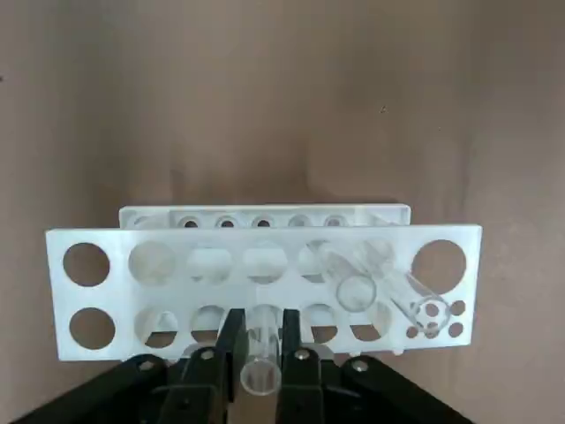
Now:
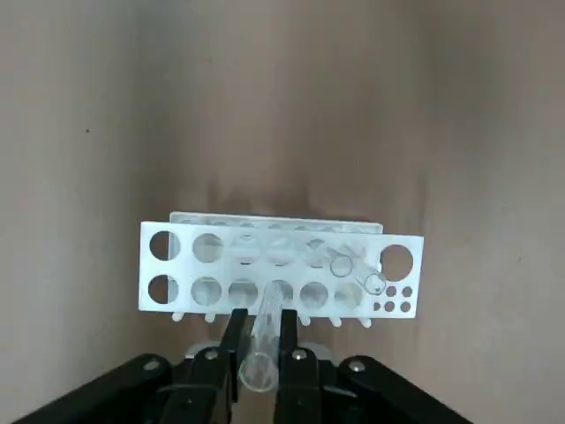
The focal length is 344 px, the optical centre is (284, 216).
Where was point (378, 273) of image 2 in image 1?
[413, 284]
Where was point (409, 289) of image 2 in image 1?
[460, 304]
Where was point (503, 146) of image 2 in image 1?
out of view
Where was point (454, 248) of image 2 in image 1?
[506, 231]
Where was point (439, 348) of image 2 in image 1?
[487, 360]
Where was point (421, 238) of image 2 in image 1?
[476, 229]
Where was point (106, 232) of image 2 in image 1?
[38, 238]
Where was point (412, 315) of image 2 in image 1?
[466, 342]
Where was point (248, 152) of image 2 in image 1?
[220, 117]
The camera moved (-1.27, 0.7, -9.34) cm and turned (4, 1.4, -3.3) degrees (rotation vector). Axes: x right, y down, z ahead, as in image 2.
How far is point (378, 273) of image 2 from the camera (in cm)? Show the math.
Same point in image 1: (413, 284)
Lens distortion: small
With the camera's turn undone = (413, 284) rotated by (-4, -1.4, 3.3) degrees = (401, 316)
Disparity in y = 316 - 273 = 43 px
Pixels from centre = 316 - 216 = 100 px
Depth = (focal length * move down - pixels from centre * move ahead) / disparity = (344 * 0.7 - 100 * (-9.34)) / 43 = (240.8 - (-934)) / 43 = 1174.8 / 43 = 27.3 cm
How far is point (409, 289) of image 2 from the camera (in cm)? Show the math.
Same point in image 1: (460, 304)
Lens distortion: small
With the camera's turn undone = (460, 304) rotated by (-4, -1.4, 3.3) degrees = (447, 339)
Disparity in y = 339 - 289 = 50 px
Pixels from centre = 339 - 216 = 123 px
Depth = (focal length * move down - pixels from centre * move ahead) / disparity = (344 * 0.7 - 123 * (-9.34)) / 50 = (240.8 - (-1148.82)) / 50 = 1389.62 / 50 = 27.8 cm
